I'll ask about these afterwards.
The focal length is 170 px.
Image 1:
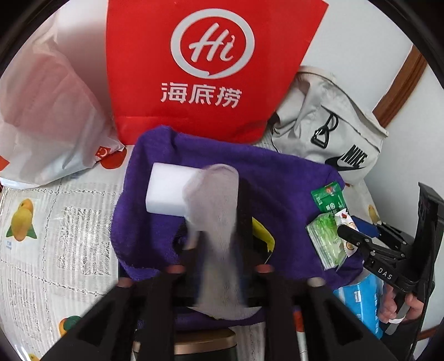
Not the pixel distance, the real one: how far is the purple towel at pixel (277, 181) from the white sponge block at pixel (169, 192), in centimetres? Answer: 17.0 cm
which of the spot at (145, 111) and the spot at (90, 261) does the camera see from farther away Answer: the spot at (145, 111)
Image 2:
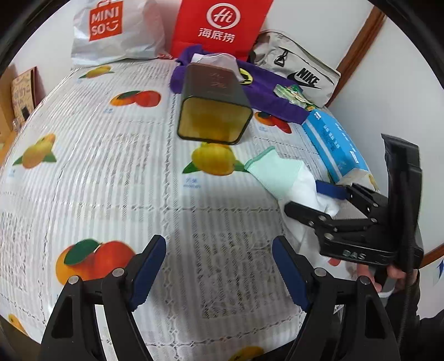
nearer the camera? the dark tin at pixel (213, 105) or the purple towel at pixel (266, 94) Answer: the dark tin
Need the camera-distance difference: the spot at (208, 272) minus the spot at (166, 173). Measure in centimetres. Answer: -3.4 cm
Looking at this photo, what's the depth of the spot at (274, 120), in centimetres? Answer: 29.5 cm
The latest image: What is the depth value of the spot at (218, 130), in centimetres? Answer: 19.5 cm
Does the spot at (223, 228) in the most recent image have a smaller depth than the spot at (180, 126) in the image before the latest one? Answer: yes
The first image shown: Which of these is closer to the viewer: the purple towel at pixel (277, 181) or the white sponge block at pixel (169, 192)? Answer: the white sponge block
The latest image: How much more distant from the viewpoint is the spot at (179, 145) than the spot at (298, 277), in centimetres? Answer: 12.4 cm
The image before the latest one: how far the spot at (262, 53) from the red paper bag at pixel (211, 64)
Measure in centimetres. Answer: 5.8 cm
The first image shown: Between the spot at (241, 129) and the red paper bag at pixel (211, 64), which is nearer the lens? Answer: the red paper bag at pixel (211, 64)
